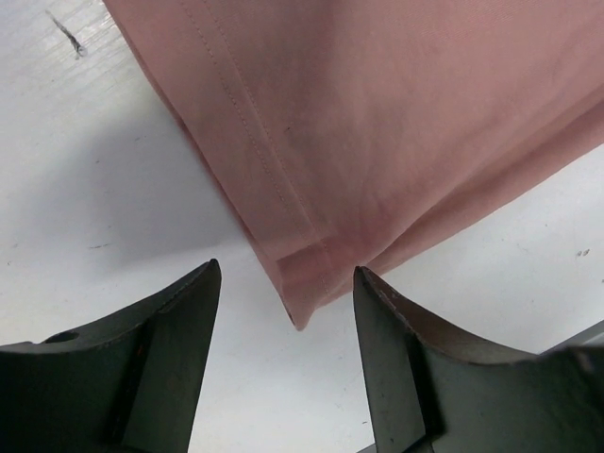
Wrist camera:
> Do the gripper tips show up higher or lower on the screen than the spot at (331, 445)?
higher
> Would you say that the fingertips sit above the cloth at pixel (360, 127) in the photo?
no
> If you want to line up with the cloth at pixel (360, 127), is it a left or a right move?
right
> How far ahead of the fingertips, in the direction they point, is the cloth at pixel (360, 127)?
approx. 4.7 cm
